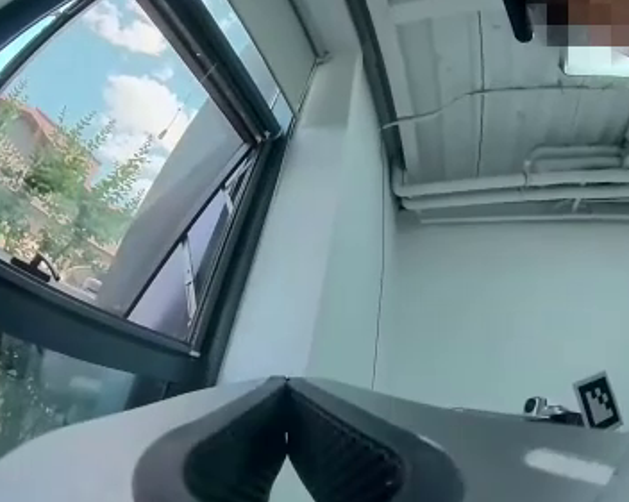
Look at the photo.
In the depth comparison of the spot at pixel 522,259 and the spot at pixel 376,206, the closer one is the spot at pixel 376,206.
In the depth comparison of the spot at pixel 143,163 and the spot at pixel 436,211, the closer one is the spot at pixel 143,163.
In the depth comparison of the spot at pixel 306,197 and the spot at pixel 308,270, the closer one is the spot at pixel 308,270.
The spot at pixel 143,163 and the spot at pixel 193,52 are 33.8 centimeters apart.
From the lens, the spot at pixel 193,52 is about 58.7 centimeters away.
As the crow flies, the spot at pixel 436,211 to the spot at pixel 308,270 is 180.7 centimeters.
